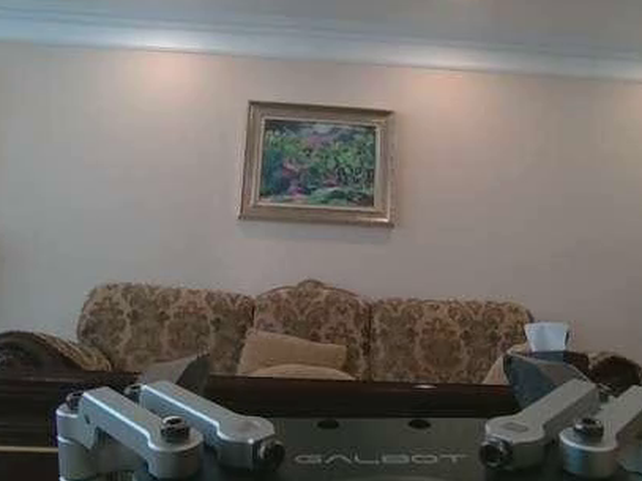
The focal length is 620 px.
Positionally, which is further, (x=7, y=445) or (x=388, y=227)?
(x=388, y=227)

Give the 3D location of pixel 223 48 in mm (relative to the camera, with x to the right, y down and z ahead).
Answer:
(-546, -1078, 3420)

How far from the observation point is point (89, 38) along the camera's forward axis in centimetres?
338.4

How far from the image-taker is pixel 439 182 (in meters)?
3.302

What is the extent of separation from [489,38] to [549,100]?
19.55 inches

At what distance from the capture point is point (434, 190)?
3289 mm

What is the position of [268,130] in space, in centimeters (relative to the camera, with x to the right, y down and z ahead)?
(-27.9, -59.5, 330.7)

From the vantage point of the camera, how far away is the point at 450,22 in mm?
3409

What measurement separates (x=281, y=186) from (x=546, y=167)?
4.778ft

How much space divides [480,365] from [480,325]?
0.184 meters

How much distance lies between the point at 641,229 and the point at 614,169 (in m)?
0.360

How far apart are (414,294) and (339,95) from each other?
1167 millimetres

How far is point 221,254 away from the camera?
3129mm

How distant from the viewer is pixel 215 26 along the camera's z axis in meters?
3.451

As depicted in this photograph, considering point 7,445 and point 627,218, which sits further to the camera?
point 627,218

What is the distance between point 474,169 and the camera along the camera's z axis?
333.3 cm

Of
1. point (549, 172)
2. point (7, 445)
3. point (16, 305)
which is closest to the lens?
point (7, 445)

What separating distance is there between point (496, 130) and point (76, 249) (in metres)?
2.313

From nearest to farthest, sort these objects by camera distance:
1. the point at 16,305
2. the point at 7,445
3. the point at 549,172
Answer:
1. the point at 7,445
2. the point at 16,305
3. the point at 549,172

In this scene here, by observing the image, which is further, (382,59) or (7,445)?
(382,59)

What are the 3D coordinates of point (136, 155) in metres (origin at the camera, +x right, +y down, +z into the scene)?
(-0.968, -0.449, 3.235)

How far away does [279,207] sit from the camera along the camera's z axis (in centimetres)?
321.0

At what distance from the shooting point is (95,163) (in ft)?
10.534
